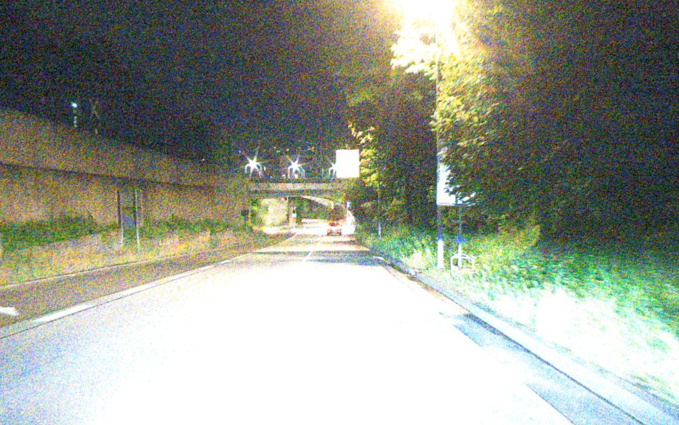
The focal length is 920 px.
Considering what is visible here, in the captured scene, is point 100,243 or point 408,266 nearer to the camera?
point 408,266

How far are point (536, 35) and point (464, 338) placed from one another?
7033mm

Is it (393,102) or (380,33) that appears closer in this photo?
(380,33)

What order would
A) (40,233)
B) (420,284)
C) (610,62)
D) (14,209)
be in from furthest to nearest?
(14,209) > (40,233) > (420,284) > (610,62)

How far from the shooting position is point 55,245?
32.4m

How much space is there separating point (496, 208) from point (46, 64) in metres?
54.3

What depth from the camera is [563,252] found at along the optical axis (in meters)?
19.8

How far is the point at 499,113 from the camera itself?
17279 mm

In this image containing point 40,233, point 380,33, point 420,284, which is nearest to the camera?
point 420,284

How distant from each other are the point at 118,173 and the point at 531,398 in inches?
1802

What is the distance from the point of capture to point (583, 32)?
1505 centimetres

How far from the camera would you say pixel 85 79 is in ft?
232

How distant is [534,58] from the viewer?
18513 millimetres

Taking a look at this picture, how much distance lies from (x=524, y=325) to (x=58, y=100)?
196ft

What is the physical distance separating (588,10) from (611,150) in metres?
4.93

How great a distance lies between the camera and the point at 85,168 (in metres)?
44.6

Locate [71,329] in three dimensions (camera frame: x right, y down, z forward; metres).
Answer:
(-4.00, 1.66, 13.87)

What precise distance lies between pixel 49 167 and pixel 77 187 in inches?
149

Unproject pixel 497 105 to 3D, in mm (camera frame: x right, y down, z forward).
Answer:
(3159, -2050, 18464)

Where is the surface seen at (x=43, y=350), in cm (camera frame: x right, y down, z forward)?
(-367, 163, 1151)

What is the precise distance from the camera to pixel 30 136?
3634 centimetres

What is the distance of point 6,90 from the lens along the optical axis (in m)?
62.0
